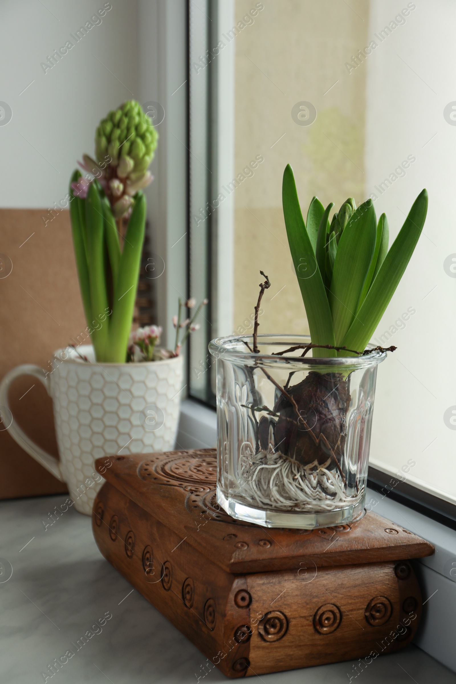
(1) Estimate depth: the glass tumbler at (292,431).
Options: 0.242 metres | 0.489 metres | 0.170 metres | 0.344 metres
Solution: 0.489 metres
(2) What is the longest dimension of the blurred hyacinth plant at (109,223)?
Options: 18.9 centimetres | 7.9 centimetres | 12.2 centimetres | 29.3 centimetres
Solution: 18.9 centimetres
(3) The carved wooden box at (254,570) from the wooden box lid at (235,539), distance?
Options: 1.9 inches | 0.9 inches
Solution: 0.9 inches
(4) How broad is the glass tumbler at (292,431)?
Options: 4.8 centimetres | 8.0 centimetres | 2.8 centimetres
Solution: 8.0 centimetres
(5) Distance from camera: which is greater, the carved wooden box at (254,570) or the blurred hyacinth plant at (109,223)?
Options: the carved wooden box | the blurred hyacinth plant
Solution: the blurred hyacinth plant
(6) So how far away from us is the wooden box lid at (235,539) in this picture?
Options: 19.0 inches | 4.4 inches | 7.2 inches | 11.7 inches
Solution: 19.0 inches
